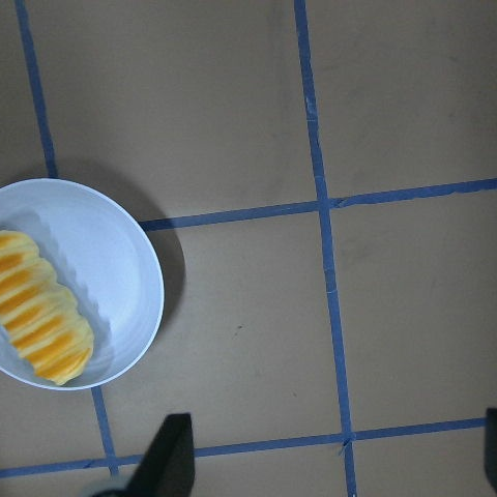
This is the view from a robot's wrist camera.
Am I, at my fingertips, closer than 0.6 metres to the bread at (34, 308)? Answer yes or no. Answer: yes
